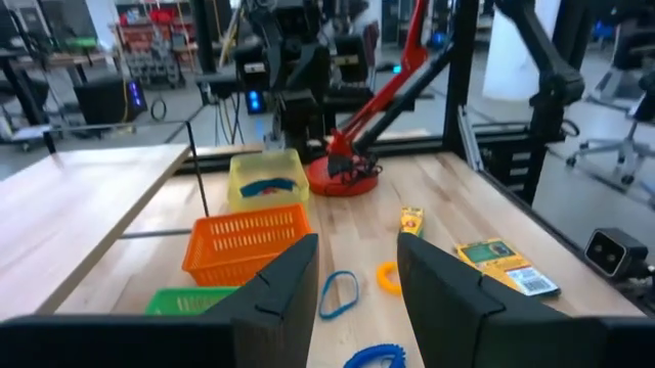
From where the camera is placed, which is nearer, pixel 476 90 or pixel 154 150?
pixel 154 150

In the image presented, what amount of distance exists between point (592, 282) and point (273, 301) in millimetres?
474

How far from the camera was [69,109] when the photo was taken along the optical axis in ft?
13.745

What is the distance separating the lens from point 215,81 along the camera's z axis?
1089 millimetres

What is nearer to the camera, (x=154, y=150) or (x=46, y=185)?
(x=46, y=185)

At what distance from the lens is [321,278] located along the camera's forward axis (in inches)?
16.87

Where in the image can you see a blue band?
[268, 186]

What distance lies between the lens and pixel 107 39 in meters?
4.645

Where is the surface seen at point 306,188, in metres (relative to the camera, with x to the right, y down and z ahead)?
(-0.037, 0.002, 0.516)

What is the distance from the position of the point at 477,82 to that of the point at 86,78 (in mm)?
5398

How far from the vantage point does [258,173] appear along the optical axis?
26.07 inches

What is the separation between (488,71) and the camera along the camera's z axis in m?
4.567

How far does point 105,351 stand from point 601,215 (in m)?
2.731

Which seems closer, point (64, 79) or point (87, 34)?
point (64, 79)

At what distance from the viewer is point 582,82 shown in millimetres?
737

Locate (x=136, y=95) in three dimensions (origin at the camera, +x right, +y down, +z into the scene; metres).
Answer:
(-2.666, -1.260, 4.522)

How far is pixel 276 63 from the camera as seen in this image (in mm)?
445

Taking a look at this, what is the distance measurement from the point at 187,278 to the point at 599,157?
353.0cm
